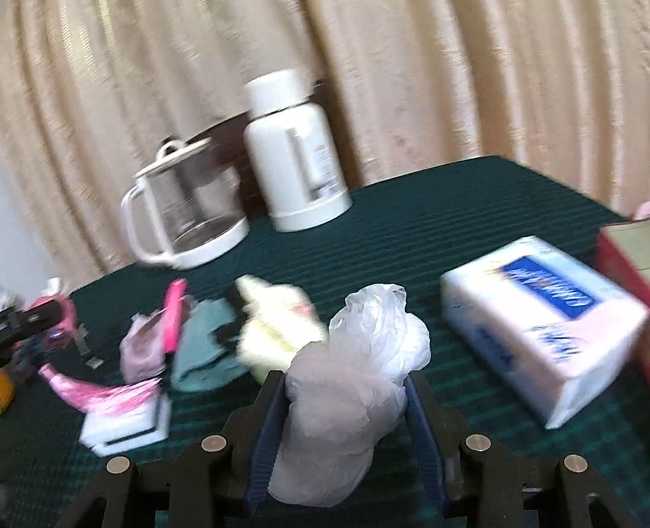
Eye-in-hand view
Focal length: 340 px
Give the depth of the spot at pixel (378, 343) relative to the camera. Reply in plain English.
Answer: 0.112 m or so.
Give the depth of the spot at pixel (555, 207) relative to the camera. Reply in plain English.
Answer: 0.367 m or so.
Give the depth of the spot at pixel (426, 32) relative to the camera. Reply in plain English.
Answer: 0.585 m or so.
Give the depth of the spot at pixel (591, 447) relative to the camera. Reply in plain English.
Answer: 0.126 m or so.
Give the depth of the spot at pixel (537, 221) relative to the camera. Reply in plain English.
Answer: 0.350 m or so.
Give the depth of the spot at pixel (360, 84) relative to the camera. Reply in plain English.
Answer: 0.608 m or so.
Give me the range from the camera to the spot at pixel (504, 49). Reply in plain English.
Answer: Roughly 0.560 m.
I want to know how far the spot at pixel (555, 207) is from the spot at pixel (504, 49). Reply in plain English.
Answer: 0.456 m
